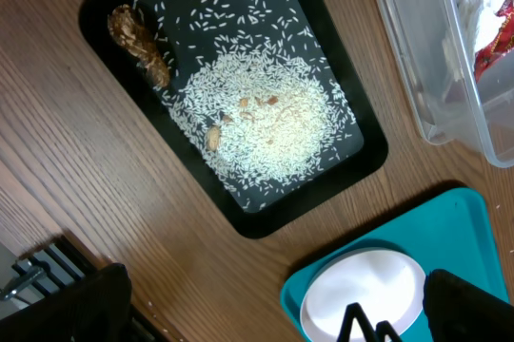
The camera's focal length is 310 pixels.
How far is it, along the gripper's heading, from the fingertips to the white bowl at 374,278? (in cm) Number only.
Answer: 25.8
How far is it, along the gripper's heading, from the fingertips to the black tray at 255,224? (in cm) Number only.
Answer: 22.9
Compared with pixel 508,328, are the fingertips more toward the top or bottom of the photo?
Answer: top
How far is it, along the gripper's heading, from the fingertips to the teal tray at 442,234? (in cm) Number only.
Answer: 28.1
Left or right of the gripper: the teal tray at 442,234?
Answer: right
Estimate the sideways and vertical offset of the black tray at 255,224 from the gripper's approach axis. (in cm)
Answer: left: 2.8, then down: 14.4
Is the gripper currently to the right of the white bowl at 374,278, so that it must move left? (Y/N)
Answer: N
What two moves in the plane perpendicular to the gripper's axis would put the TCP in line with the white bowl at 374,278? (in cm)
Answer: right: 13.5, then down: 25.9
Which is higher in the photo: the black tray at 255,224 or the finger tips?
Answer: the black tray at 255,224
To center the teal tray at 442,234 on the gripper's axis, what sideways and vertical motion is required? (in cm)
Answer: right: 22.9, then down: 19.8
